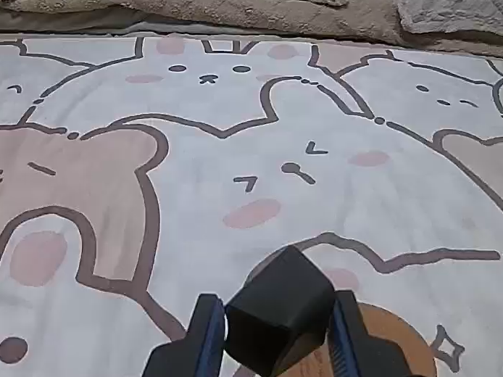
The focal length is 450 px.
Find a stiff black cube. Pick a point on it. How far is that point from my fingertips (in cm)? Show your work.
Where the fingertips would meet: at (271, 309), depth ≈ 13.1 cm
Stiff black cube: at (277, 318), depth ≈ 10.6 cm
Ahead = object depth − fingertip depth = 10.6 − 13.1 = -2.5 cm
Right of the fingertips ≈ 0.2 cm
Down from the fingertips ≈ -0.4 cm
Distance = √(ahead² + right² + down²) = √((-2.5)² + 0.2² + (-0.4)²) = 2.5 cm
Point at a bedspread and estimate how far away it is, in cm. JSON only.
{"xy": [64, 188], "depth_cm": 35.6}
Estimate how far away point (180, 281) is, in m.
0.28
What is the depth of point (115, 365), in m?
0.22
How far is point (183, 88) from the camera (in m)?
0.53
